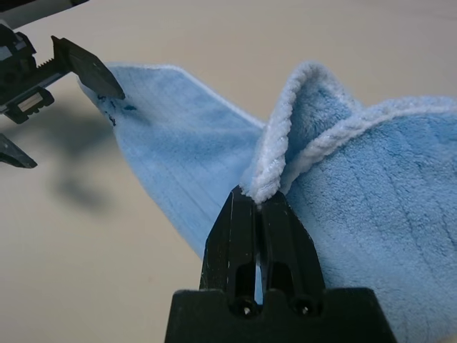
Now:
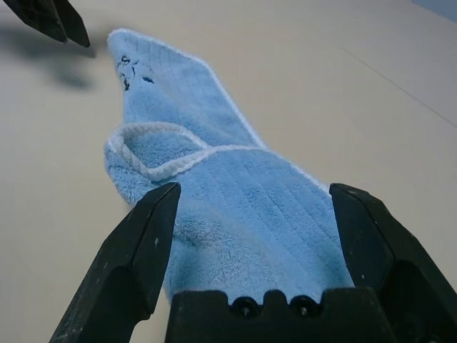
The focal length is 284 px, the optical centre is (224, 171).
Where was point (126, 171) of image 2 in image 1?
moved
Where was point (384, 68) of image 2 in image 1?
out of view
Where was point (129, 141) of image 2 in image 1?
moved
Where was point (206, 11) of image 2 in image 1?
[158, 13]
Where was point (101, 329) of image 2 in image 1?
on the gripper
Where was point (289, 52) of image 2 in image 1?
[253, 17]
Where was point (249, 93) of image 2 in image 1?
[229, 77]
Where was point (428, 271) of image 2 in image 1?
on the gripper
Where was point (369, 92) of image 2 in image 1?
[349, 22]
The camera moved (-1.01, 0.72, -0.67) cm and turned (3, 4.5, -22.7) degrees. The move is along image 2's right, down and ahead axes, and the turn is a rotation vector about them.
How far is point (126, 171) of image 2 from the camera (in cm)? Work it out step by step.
In image 1: it moved, so can't triangulate
Estimated depth ~ 16.4 cm
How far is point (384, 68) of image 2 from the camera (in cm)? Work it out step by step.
In image 1: out of view, so can't triangulate
Estimated depth ~ 45.9 cm
